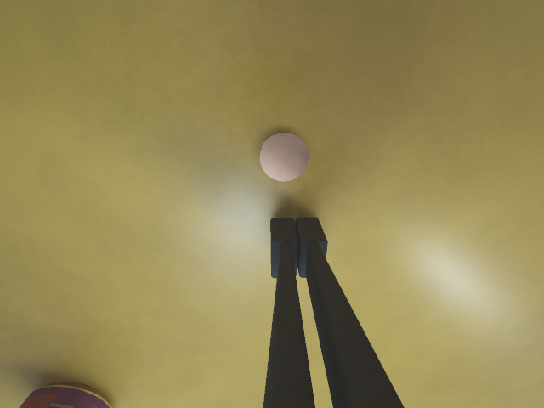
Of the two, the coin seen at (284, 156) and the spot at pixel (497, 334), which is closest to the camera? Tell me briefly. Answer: Looks like the coin seen at (284, 156).
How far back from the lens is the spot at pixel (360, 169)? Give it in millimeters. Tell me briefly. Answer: The camera is 88 mm from the spot at pixel (360, 169).
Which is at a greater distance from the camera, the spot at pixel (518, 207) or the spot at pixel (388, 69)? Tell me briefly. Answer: It's the spot at pixel (518, 207).
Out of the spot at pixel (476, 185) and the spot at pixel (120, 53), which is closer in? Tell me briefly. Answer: The nearer one is the spot at pixel (120, 53).
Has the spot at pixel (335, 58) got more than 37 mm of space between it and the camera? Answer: Yes.
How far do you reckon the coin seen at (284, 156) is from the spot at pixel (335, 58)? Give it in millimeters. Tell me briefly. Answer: Around 35 mm.
